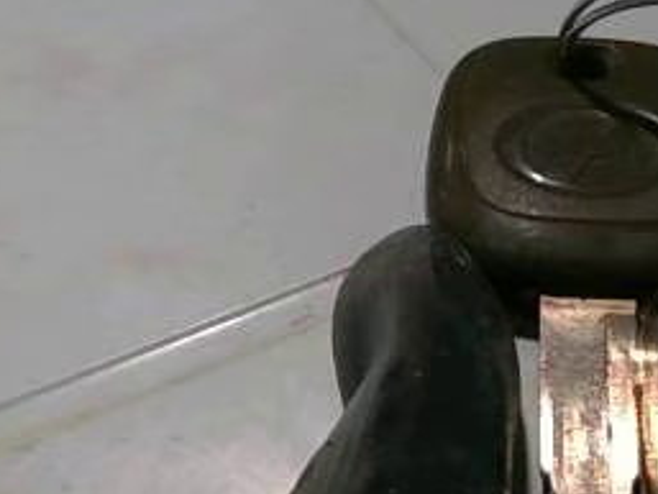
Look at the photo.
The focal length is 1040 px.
Query: Looking at this photo, what's the depth of the spot at column 628, row 357, in millimetres? Leave out the unit.
Result: 98
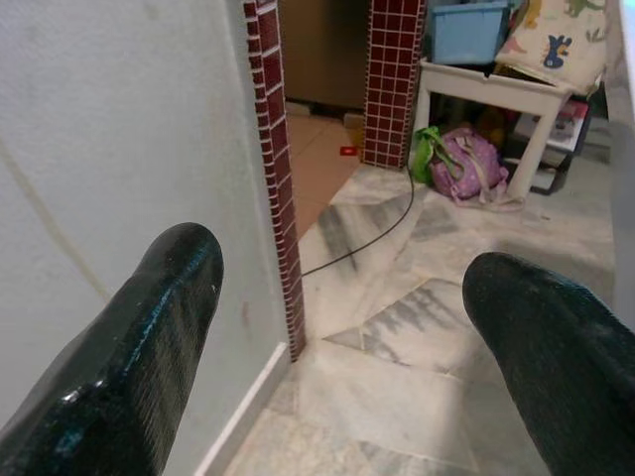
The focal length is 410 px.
Query: Looking at this photo, what's the depth of the spot at column 371, row 360, in millimetres? Leave out the unit.
Result: 930
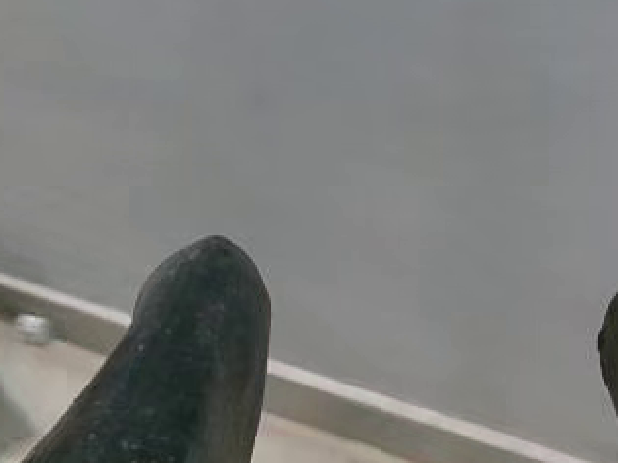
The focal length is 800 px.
Query: Looking at this photo, what's the depth of the spot at column 416, row 361, in millimetres? Leave out the unit.
Result: 854
